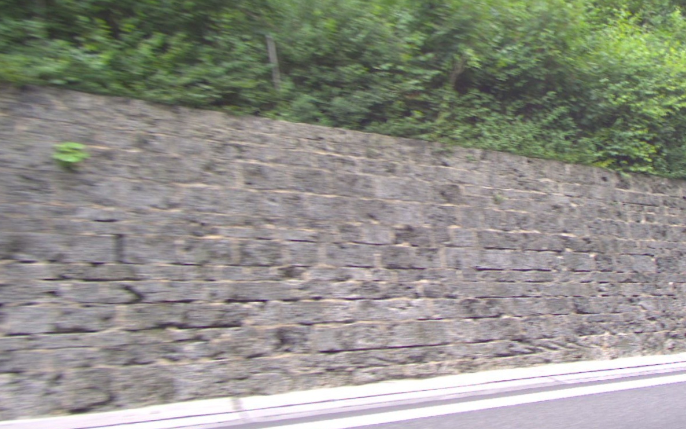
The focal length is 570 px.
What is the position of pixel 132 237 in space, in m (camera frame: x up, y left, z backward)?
(-0.24, 2.09, -6.13)

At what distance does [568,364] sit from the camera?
25.0 feet

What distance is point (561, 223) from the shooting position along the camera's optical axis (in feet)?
28.0

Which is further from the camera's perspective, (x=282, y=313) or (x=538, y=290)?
(x=538, y=290)

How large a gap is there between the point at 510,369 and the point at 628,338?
8.34 ft

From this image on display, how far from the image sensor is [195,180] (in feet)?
21.6

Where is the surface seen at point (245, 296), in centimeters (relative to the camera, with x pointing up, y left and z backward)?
(-86, 104, -633)

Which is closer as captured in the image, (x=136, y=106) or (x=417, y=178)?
(x=136, y=106)

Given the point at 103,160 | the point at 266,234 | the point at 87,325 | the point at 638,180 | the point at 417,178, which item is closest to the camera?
the point at 87,325

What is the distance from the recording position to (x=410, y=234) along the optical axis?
7400 mm

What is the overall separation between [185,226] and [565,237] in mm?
5530

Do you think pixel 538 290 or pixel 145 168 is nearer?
pixel 145 168

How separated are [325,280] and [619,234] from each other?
5.32 metres

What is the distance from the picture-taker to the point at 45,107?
6.28 metres

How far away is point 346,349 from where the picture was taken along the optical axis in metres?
6.61

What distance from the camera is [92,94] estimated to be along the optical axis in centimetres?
648

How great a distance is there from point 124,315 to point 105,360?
0.46m

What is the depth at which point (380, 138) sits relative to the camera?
766 centimetres

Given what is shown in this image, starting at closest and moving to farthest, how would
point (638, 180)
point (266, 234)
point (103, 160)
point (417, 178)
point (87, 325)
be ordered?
point (87, 325) → point (103, 160) → point (266, 234) → point (417, 178) → point (638, 180)

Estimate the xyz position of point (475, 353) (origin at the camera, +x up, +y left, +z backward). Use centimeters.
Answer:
(-175, -175, -724)

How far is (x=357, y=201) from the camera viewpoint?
23.9 ft

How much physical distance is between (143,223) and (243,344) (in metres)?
1.56

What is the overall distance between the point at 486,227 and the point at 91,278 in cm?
490
